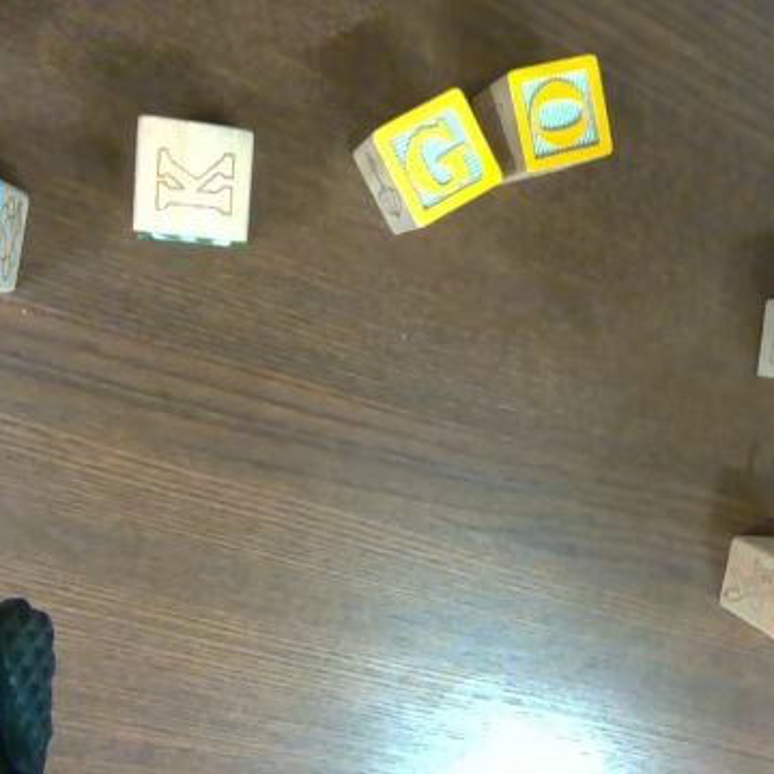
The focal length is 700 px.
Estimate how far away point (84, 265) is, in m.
0.212
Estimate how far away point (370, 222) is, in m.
0.231
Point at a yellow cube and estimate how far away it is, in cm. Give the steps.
Location: (540, 108)
Opposite edges: (532, 68), (556, 170)
Size in the image = √((556 − 532)² + (170 − 68)²) = 105 px
Actual size ≈ 3.1 cm
Distance from the camera = focal length × actual size / size in the image = 700 × 3.1 / 105 = 20.7 cm
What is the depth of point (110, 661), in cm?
23.0
